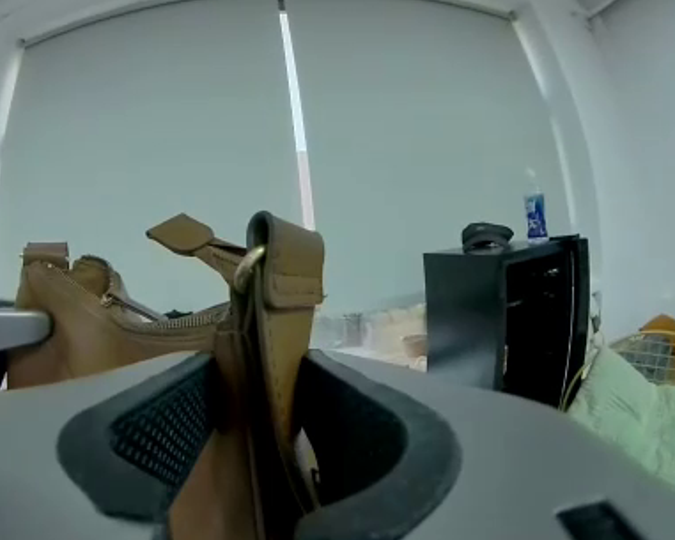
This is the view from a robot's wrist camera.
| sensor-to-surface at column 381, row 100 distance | 1.194 m |
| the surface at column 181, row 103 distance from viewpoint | 0.944 m |
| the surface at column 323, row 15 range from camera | 1.067 m |
